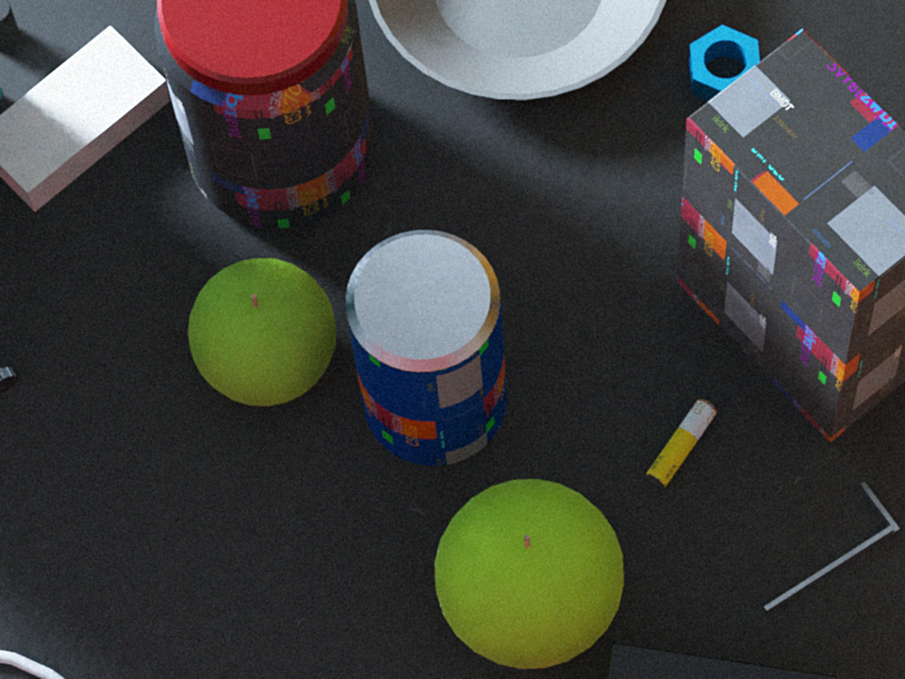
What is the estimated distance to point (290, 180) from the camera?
142.7cm

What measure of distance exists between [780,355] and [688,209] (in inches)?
3.19

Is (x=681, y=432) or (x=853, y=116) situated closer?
(x=853, y=116)

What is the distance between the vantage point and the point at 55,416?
1446 millimetres

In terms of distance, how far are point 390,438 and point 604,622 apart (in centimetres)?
13.5

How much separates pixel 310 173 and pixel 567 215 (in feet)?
0.424

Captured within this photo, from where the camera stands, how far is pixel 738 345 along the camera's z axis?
144.4 cm

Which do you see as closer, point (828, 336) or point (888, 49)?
point (828, 336)

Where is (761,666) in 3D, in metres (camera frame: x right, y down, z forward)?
(0.133, 0.140, 1.344)

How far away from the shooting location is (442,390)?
1.341 meters

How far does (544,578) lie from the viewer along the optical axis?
1.328 metres

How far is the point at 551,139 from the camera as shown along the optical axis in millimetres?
1491

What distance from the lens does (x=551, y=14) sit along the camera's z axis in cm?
151.2

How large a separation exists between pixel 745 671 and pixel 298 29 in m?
0.337

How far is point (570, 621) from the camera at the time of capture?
52.51 inches

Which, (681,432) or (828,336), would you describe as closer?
(828,336)

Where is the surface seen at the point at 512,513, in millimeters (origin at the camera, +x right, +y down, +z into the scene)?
(26, 75, 1340)
